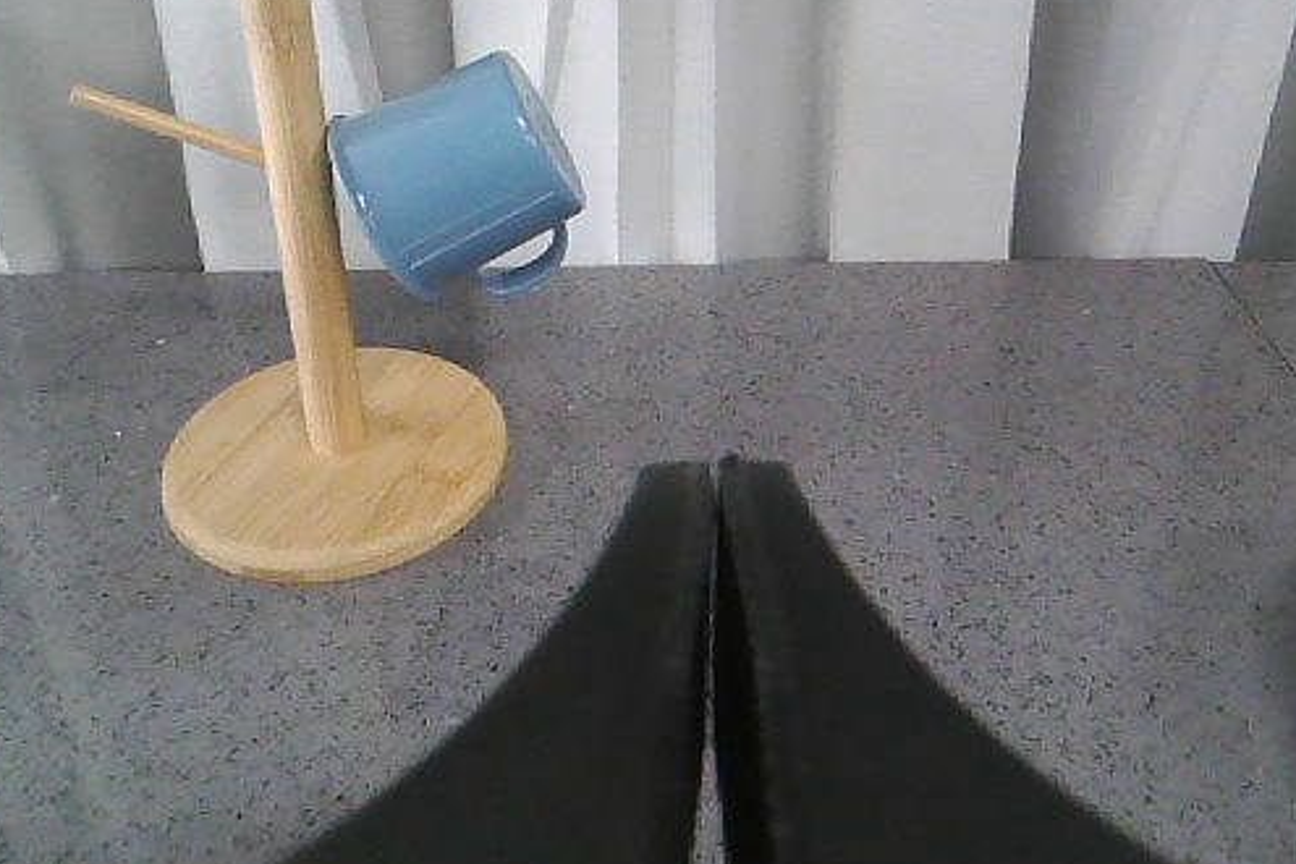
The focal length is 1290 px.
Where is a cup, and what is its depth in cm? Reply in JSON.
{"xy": [459, 171], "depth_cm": 44.5}
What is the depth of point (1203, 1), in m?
0.601
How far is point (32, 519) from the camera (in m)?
0.494
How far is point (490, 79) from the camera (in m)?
0.454
